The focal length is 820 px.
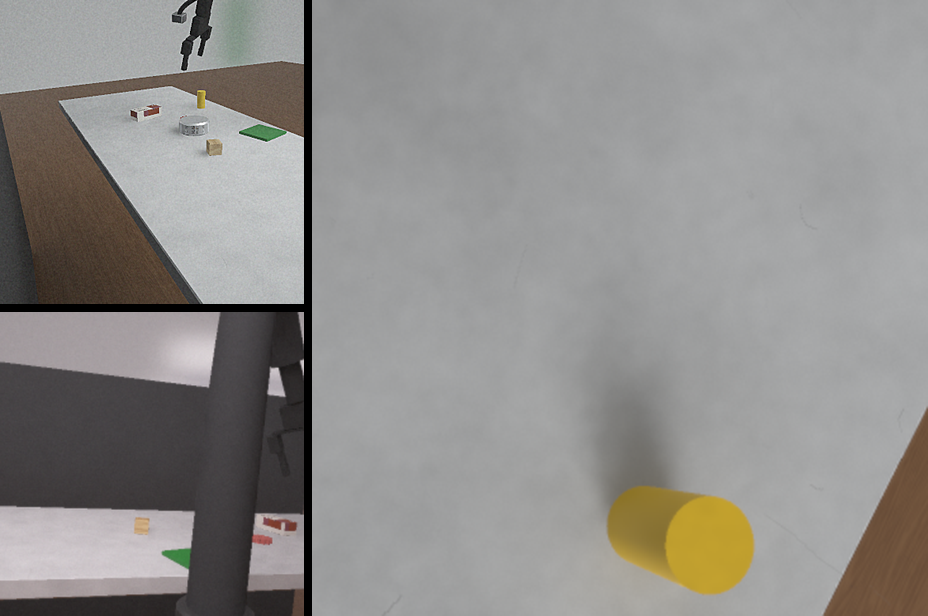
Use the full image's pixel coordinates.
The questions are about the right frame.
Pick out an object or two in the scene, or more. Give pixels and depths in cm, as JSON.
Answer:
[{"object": "cylinder", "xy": [682, 537], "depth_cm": 23.2}]

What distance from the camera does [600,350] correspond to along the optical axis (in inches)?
11.62

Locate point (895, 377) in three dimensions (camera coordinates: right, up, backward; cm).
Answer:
(10.9, -2.7, -33.0)

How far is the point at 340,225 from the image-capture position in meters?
0.275

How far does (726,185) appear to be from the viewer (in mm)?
321

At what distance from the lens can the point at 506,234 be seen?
291mm

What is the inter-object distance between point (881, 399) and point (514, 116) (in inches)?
7.00

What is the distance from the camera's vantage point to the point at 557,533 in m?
0.280

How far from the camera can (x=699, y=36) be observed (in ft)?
1.075

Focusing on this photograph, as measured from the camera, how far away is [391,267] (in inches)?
10.92

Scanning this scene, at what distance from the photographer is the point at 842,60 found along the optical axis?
34.6 cm

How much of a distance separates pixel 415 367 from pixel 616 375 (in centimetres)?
7.1

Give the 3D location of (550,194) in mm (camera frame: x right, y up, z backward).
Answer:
(-25, 42, -299)
